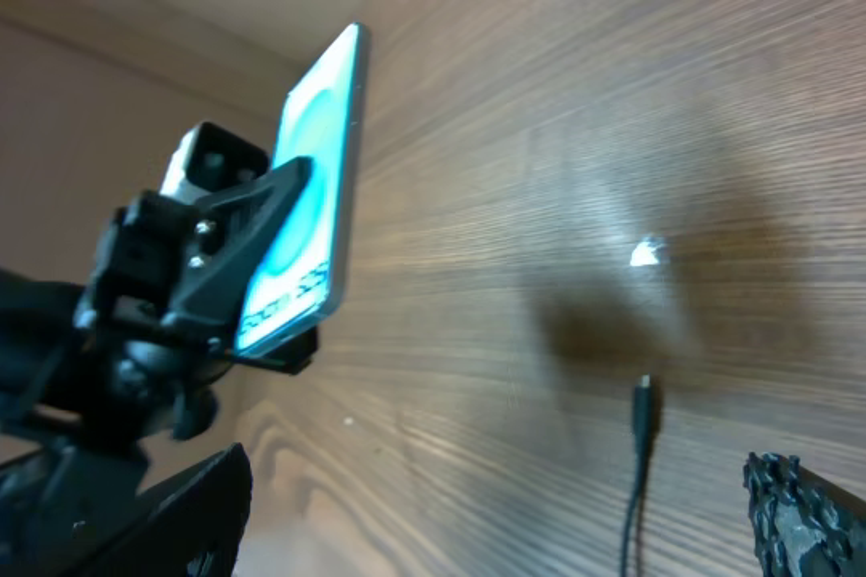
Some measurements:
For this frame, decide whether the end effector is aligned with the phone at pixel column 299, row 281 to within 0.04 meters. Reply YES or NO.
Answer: NO
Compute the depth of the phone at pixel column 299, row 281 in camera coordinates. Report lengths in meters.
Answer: The range from the camera to the phone at pixel column 299, row 281 is 0.193 meters.
